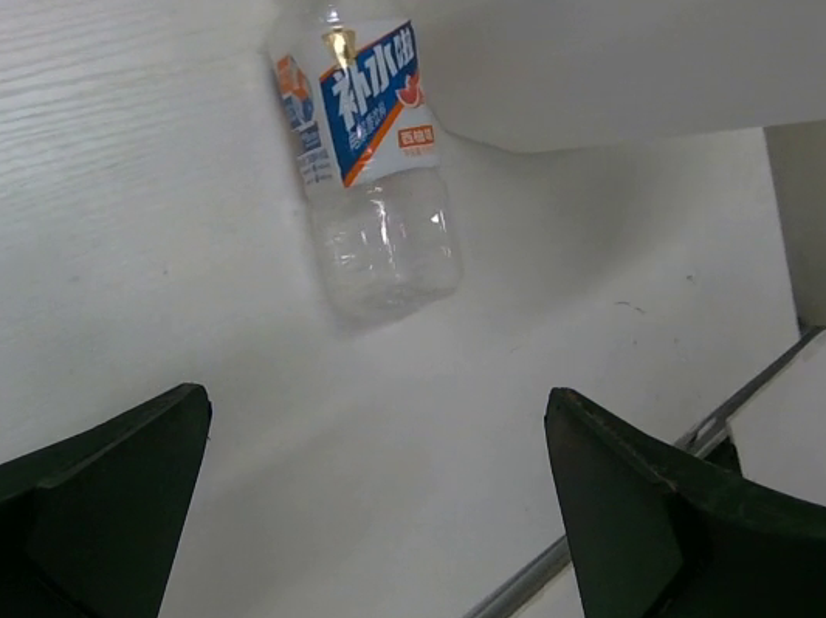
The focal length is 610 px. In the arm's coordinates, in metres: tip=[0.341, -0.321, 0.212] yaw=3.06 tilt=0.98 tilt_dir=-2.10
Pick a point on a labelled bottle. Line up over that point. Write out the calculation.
Labelled bottle: pixel (343, 47)
Where the gripper would land: (184, 350)
Offset right in the picture ≈ 0.054 m
Offset up in the picture ≈ 0.141 m
Picture right, in the arm's axes = (cos(yaw), sin(yaw)) = (cos(3.06), sin(3.06)) = (-0.997, 0.082)
Picture up, in the arm's axes = (-sin(yaw), cos(yaw)) = (-0.082, -0.997)
Move = offset right * picture right + offset up * picture up = 0.054 * (-0.997, 0.082) + 0.141 * (-0.082, -0.997) = (-0.065, -0.136) m
New position = tip + move = (0.341, -0.321) + (-0.065, -0.136) = (0.276, -0.457) m
Distance to move = sqrt((-0.065)^2 + (-0.136)^2) = 0.151 m
Lined up before the move (within 0.02 m)? 0.151 >= 0.02, so no
